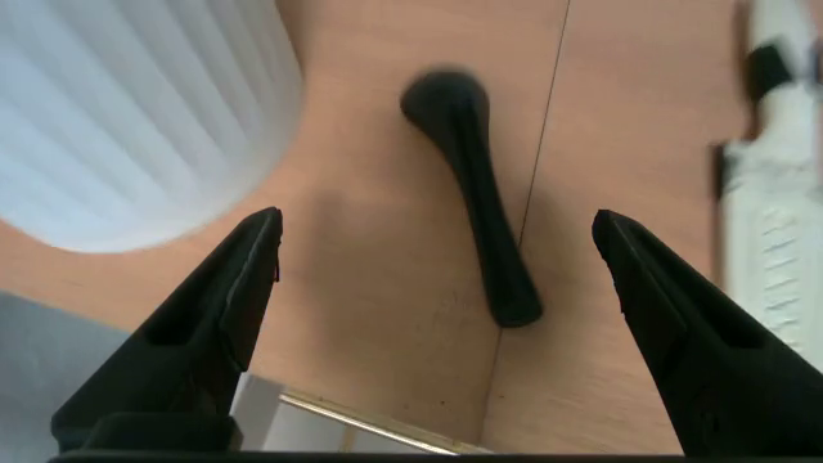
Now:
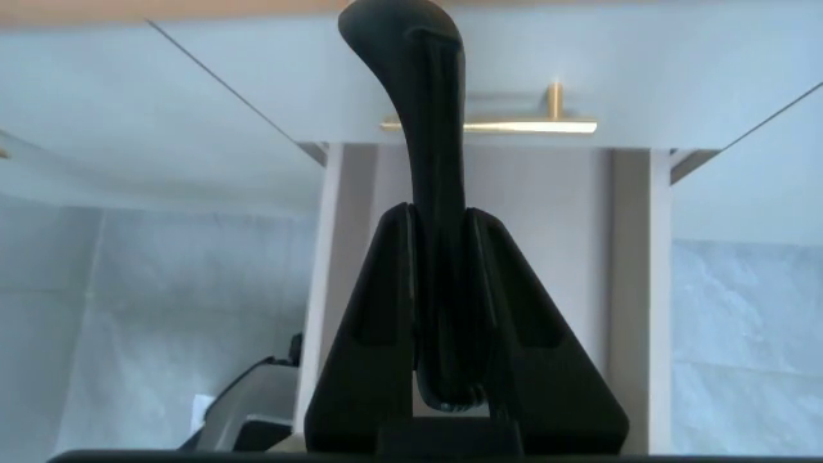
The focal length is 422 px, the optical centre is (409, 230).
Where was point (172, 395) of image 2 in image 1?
out of view
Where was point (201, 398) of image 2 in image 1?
out of view
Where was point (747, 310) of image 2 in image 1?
out of view
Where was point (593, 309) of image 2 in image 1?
out of view
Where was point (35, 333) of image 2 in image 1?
out of view
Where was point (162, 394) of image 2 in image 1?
out of view
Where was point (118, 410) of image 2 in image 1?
out of view
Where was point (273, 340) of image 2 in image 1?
out of view
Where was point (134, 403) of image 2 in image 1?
out of view
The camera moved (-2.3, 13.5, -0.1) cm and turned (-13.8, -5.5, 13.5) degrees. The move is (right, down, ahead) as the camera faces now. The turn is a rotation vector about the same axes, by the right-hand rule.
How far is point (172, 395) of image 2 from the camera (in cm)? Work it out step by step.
Match in image 1: out of view, so can't triangulate
Estimated depth ≈ 102.4 cm
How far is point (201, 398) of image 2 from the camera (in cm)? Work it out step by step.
Match in image 1: out of view, so can't triangulate
Estimated depth ≈ 100.9 cm
